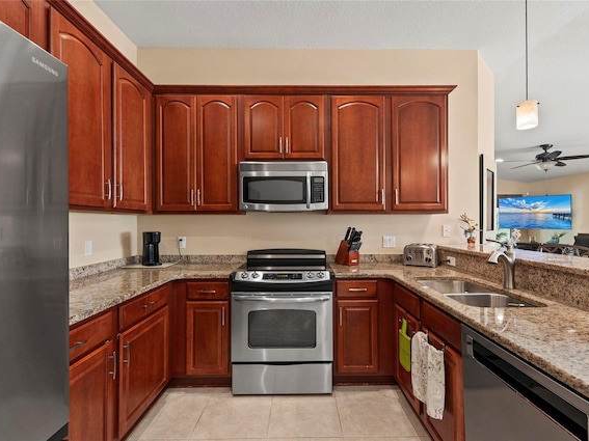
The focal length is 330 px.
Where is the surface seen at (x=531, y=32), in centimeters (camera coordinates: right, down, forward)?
(196, -155, 267)

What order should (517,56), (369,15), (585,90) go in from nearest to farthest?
1. (369,15)
2. (517,56)
3. (585,90)

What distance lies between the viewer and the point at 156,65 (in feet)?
10.1

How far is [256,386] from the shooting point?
237cm

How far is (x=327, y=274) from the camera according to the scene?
2391mm

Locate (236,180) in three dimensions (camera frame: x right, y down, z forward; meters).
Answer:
(-0.48, -0.34, 2.75)

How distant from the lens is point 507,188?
33.7 ft

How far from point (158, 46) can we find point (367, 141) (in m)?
2.11

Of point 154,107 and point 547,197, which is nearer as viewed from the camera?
point 154,107

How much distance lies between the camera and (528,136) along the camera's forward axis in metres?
5.56

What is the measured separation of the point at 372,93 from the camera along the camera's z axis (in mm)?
2727

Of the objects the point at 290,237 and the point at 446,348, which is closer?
the point at 446,348

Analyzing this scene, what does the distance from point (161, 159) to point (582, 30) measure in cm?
360

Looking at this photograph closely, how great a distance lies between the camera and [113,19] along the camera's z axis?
8.71 ft

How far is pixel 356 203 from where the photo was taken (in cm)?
275

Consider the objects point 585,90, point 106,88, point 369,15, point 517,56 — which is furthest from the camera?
point 585,90

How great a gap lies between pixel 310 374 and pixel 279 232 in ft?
4.04

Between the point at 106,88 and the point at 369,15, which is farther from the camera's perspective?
the point at 369,15

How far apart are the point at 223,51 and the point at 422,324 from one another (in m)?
2.83

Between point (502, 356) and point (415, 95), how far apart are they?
2213mm

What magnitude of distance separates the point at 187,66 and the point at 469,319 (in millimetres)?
3055

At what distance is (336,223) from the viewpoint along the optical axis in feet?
9.99

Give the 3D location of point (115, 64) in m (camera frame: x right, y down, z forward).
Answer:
(-1.16, -1.02, 2.17)
